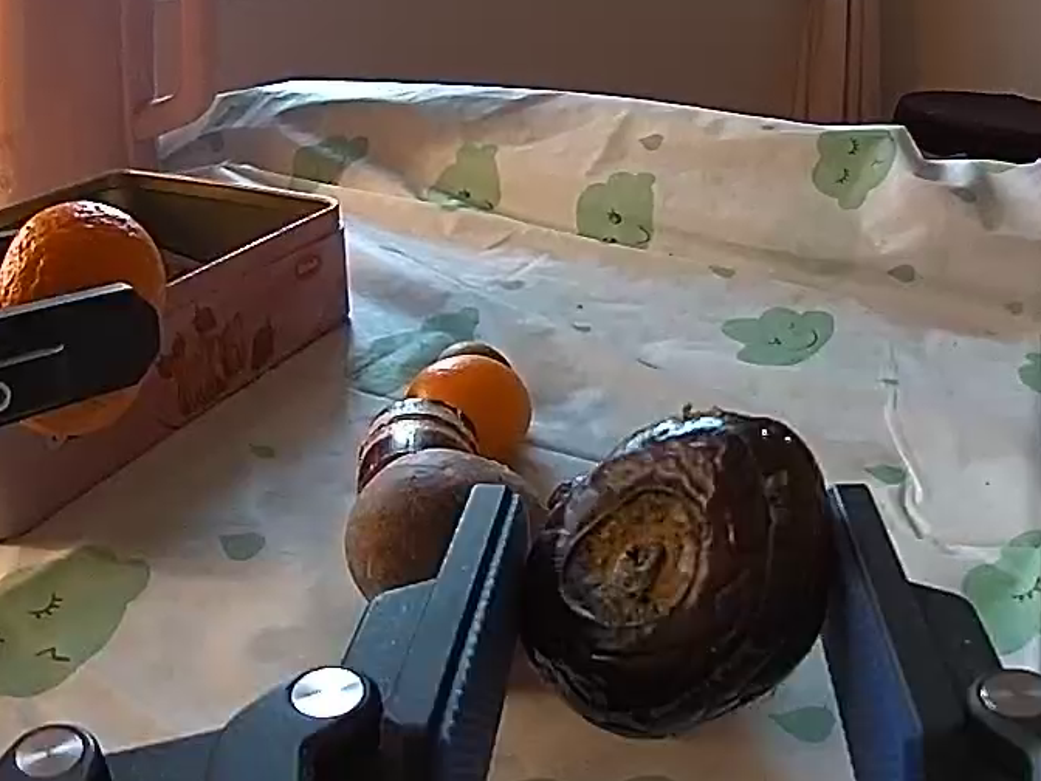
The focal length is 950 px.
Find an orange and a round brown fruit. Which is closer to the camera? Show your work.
Orange: at (474, 381), depth: about 27.8 cm
Round brown fruit: at (397, 535), depth: about 18.9 cm
Compare the depths: 18.9 < 27.8
Closer to the camera: round brown fruit
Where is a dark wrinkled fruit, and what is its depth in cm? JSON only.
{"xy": [680, 569], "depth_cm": 10.1}
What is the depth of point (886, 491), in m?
0.283
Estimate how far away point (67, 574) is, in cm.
20.6
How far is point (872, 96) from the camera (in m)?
2.490
